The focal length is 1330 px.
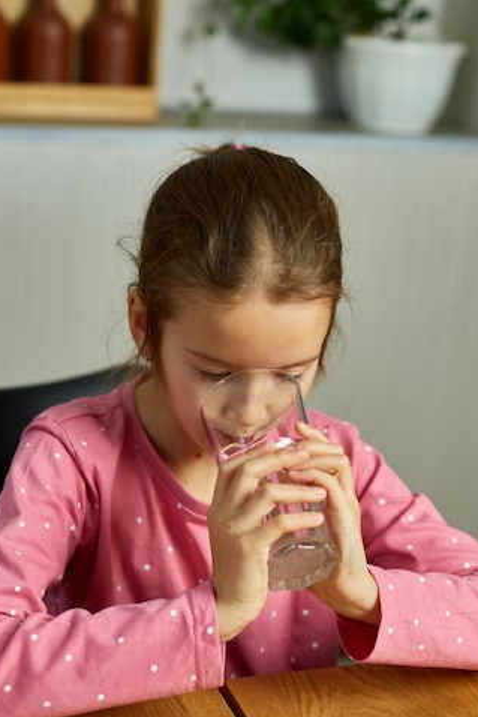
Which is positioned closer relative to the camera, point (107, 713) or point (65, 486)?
point (107, 713)

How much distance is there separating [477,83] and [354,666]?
75.0 inches

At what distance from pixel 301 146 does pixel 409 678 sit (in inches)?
60.0

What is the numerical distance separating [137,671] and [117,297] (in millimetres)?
1466

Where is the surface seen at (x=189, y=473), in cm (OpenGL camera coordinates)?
(-5, -12, -142)

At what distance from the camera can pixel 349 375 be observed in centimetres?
278

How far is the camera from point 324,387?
9.06 ft

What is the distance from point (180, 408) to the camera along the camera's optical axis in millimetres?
1296

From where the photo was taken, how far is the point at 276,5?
273 centimetres

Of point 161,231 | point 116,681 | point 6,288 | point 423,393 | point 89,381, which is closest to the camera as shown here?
point 116,681

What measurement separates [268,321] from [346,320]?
1.47 meters

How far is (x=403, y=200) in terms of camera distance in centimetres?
270

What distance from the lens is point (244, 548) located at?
43.4 inches

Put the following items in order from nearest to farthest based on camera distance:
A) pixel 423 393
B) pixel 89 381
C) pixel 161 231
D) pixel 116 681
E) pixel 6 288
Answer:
pixel 116 681 → pixel 161 231 → pixel 89 381 → pixel 6 288 → pixel 423 393

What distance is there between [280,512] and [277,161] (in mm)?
396

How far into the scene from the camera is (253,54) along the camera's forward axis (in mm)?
2844

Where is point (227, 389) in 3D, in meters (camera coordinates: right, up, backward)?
(-0.01, -0.03, -1.10)

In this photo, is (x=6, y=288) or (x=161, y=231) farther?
(x=6, y=288)

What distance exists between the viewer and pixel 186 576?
1.43m

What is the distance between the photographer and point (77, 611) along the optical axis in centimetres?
116

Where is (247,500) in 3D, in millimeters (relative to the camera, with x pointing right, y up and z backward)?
(7, -117, -1096)

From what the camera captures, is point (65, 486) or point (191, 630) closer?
point (191, 630)

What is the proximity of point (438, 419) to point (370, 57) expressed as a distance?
80 centimetres
